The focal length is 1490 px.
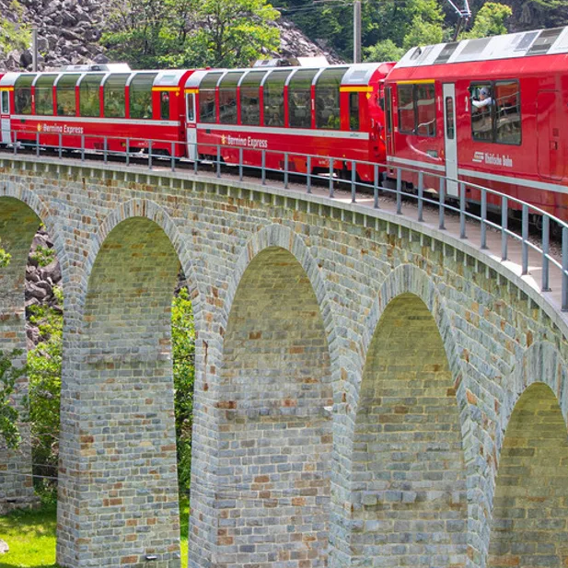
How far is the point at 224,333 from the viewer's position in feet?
87.4

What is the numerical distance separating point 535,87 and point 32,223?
19778 mm

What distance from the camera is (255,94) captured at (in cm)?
2837

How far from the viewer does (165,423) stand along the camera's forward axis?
33.5 meters

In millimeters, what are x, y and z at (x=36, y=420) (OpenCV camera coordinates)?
(-6699, 3700, 39880)

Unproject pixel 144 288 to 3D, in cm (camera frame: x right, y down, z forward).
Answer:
(-303, 10, 3227)

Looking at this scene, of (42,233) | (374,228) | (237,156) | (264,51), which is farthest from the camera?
(264,51)

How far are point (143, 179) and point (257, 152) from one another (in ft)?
8.30

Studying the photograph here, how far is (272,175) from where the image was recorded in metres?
27.9

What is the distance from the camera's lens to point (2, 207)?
36.7m

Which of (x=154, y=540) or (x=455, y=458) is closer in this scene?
(x=455, y=458)

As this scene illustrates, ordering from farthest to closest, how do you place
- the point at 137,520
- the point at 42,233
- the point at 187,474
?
the point at 42,233, the point at 187,474, the point at 137,520

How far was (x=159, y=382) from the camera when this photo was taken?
33259mm

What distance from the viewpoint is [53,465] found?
4025 centimetres

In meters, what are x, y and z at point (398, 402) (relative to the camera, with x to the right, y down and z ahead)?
(1.65, 1.74, 22.04)

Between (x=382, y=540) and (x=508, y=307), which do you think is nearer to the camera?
(x=508, y=307)

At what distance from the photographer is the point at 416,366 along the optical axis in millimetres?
21868

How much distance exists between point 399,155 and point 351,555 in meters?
6.77

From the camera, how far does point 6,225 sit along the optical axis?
124 feet

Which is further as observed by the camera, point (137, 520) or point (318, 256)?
point (137, 520)

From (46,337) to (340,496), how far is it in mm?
22754

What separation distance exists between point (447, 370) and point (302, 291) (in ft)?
15.7

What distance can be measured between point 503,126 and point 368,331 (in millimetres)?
3519
